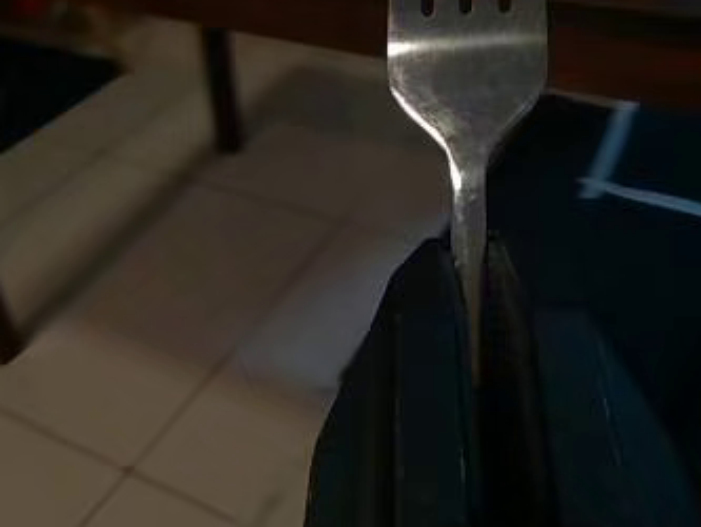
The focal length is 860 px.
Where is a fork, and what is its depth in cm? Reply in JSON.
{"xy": [466, 55], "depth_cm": 11.6}
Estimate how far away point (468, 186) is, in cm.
10.5
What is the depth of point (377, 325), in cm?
8.6
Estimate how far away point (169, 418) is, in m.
1.032
